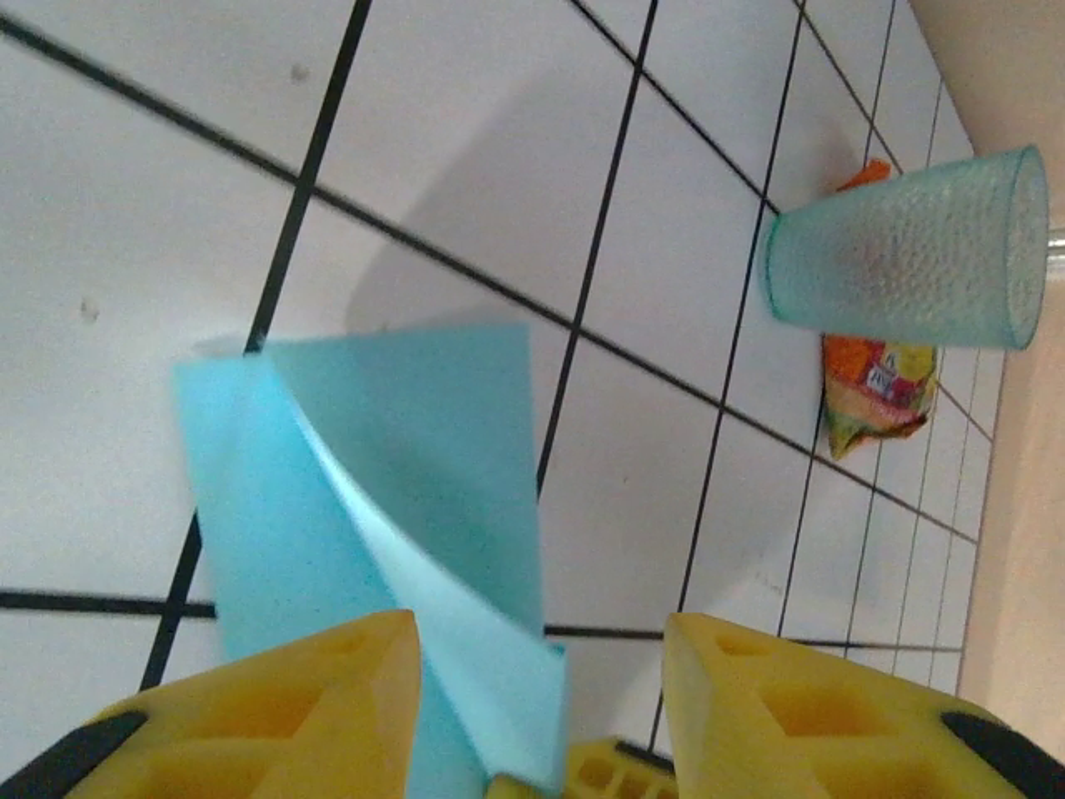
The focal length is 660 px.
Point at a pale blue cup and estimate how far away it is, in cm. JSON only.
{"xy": [929, 257], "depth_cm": 24.6}
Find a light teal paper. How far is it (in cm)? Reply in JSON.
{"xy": [363, 466], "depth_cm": 17.1}
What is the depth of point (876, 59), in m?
0.381
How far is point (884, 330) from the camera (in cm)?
27.4
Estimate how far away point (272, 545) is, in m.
0.155
